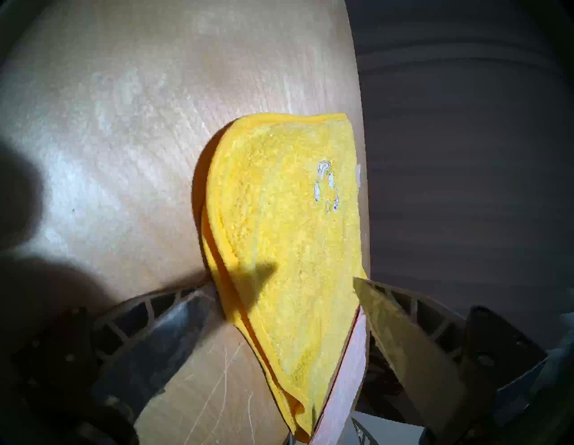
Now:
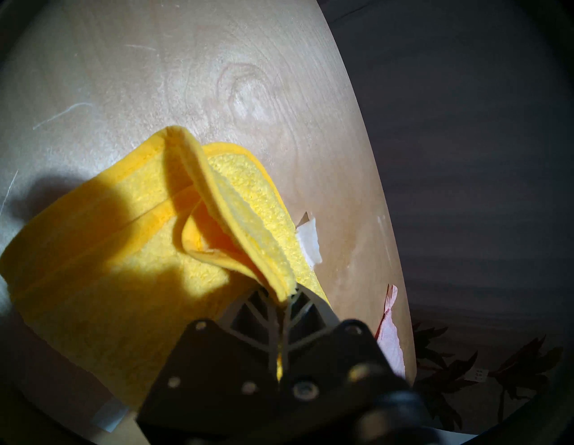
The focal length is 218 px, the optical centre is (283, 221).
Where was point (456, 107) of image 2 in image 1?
[416, 162]
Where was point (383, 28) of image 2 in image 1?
[377, 93]
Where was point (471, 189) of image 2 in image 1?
[417, 224]
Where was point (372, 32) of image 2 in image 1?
[367, 94]
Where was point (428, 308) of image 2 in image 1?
hidden
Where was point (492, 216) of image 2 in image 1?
[431, 246]
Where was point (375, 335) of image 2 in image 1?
[358, 309]
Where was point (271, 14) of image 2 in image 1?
[350, 111]
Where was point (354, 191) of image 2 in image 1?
[361, 214]
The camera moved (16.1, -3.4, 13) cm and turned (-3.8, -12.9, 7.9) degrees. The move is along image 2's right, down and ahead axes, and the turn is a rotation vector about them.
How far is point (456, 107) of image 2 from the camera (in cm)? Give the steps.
Same point in image 1: (416, 162)
Lens distortion: too large to triangulate
Depth by eye: about 58.5 cm
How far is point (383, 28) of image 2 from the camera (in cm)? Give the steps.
Same point in image 1: (377, 93)
Lens distortion: too large to triangulate
Depth by eye: about 55.6 cm
